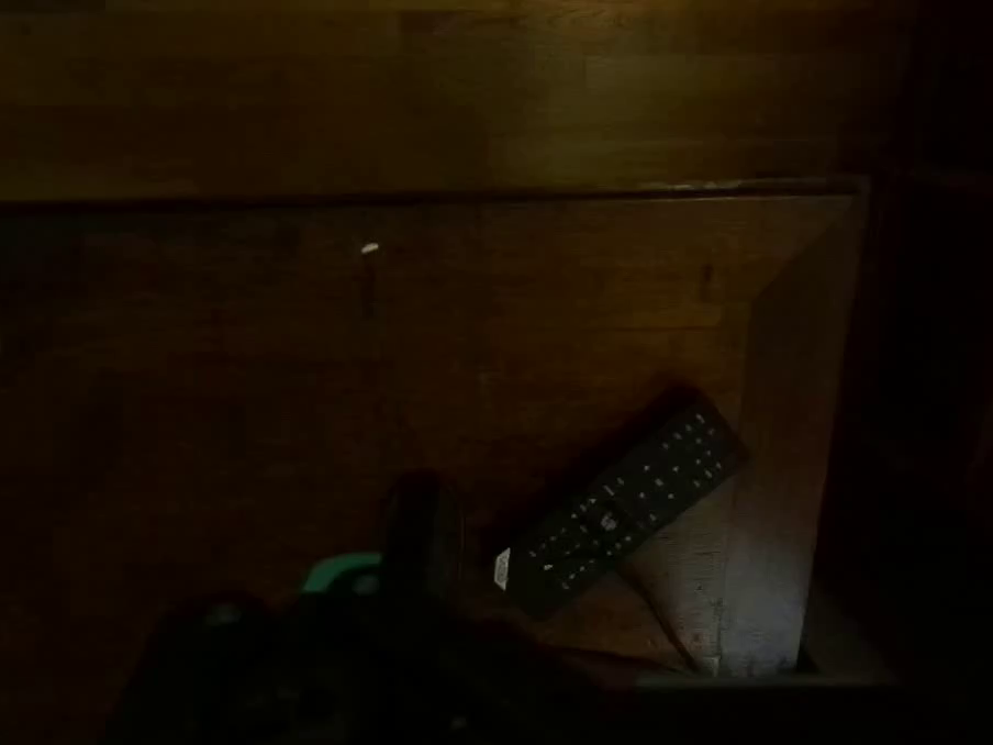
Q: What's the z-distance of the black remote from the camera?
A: 45.4 cm
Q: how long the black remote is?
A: 16.1 cm
